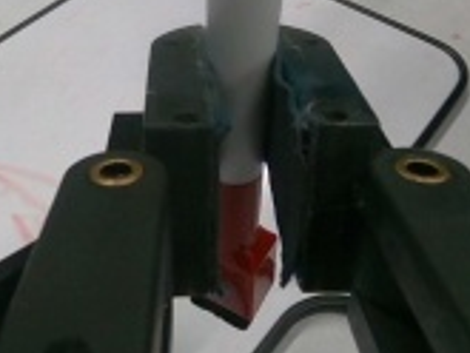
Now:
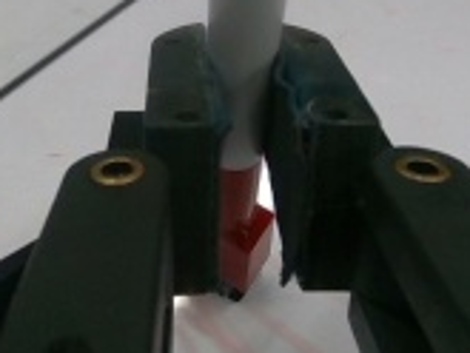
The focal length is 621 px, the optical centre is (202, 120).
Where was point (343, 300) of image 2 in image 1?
hidden
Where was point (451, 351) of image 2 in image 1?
on the gripper
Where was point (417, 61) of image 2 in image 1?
hidden
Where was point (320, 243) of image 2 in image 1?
on the gripper
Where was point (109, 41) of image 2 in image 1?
[17, 47]
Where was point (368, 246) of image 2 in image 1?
on the gripper
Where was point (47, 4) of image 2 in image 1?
out of view
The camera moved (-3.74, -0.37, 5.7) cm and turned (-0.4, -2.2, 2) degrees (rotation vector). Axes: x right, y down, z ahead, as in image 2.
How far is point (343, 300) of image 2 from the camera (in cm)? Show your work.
Same point in image 1: hidden, so can't triangulate
Estimated depth ≈ 13.5 cm
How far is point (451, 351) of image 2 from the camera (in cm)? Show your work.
Same point in image 1: it moves with the camera, so can't triangulate
Estimated depth ≈ 5.6 cm
